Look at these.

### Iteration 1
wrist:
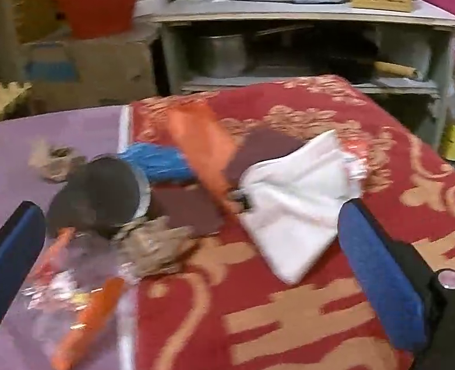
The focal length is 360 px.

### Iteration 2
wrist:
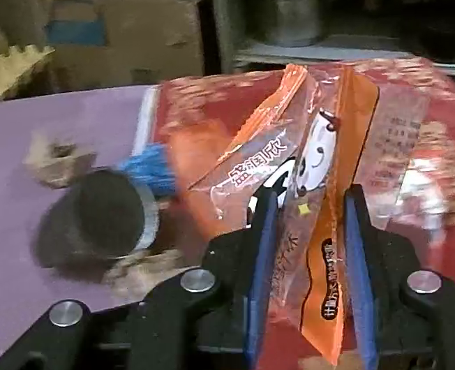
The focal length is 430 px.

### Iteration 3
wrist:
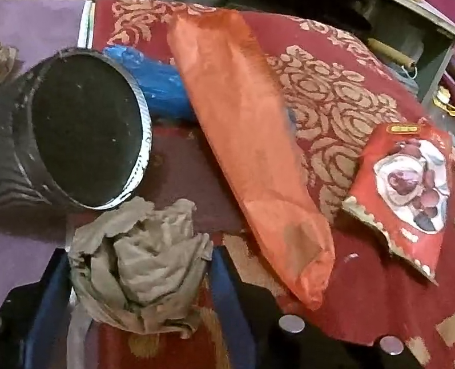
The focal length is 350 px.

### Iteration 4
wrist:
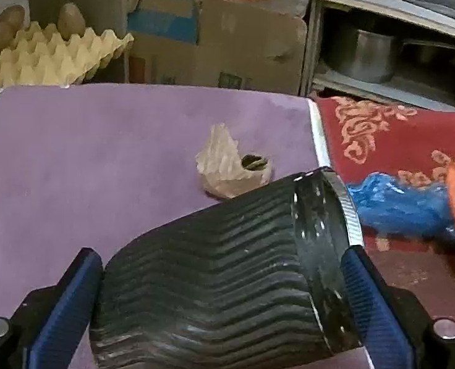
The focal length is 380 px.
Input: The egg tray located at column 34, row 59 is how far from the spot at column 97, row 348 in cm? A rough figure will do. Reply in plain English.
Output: The estimated distance from the egg tray located at column 34, row 59 to the spot at column 97, row 348 is 62 cm.
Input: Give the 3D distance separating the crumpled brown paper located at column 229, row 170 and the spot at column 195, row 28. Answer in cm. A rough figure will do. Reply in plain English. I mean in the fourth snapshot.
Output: Between the crumpled brown paper located at column 229, row 170 and the spot at column 195, row 28, the distance is 50 cm.
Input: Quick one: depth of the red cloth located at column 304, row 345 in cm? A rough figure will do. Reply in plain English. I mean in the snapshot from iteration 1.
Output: The depth at the red cloth located at column 304, row 345 is 22 cm.
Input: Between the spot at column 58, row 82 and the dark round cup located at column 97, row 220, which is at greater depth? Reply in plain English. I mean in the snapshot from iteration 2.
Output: Of the spot at column 58, row 82 and the dark round cup located at column 97, row 220, the more remote from the camera is the spot at column 58, row 82.
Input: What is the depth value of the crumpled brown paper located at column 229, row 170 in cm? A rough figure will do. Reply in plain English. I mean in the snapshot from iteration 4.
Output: The distance from the camera to the crumpled brown paper located at column 229, row 170 is 26 cm.
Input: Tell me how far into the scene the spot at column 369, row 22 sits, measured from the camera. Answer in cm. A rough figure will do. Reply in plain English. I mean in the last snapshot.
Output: As far as I can tell, the spot at column 369, row 22 is 77 cm from the camera.
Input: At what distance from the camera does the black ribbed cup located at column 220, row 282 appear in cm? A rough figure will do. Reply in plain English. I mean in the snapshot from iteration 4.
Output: From where the picture was taken, the black ribbed cup located at column 220, row 282 is about 9 cm away.
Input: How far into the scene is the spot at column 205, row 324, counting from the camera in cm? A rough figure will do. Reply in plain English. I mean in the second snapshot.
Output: As far as I can tell, the spot at column 205, row 324 is 8 cm from the camera.
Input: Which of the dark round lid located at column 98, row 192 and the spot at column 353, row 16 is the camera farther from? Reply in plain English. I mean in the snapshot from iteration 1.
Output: When the dark round lid located at column 98, row 192 and the spot at column 353, row 16 are compared by camera distance, the farther is the spot at column 353, row 16.
